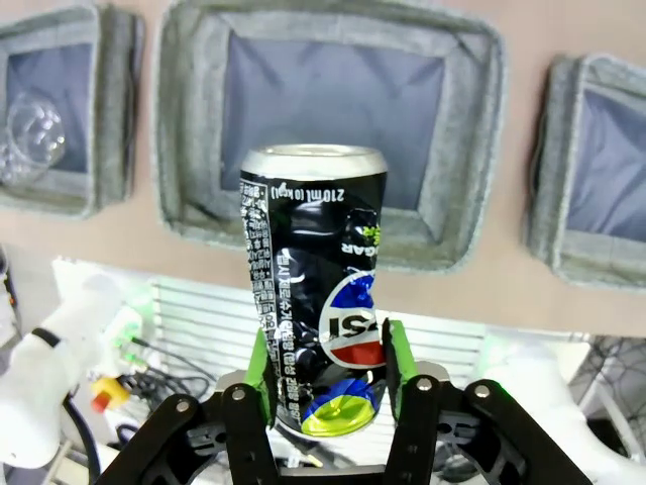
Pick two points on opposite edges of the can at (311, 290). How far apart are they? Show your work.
Physical size ~ 3.7 cm
Edge pixels: (252, 290), (369, 290)
Size in pixels = 369 - 252 = 117 px
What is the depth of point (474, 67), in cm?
28.5
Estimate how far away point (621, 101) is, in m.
0.28
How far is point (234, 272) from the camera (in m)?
0.42
